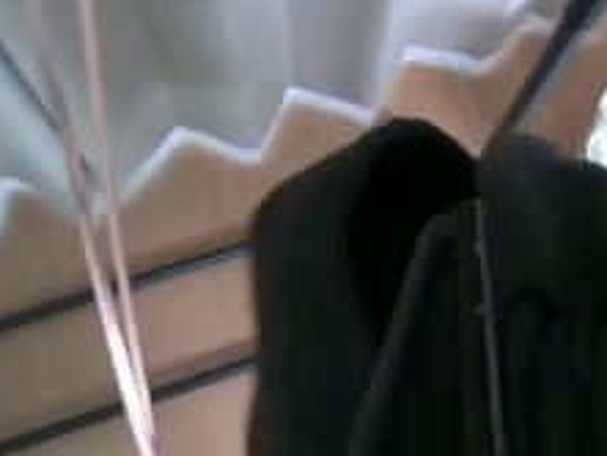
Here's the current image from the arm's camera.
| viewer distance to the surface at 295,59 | 4 ft. |
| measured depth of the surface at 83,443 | 4 ft. |
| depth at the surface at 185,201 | 5 ft. |
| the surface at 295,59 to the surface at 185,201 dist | 1 ft. |
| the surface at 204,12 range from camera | 3 ft. |
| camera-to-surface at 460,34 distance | 4 ft. |
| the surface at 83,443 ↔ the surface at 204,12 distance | 2 ft. |
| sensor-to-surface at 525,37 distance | 5 ft. |
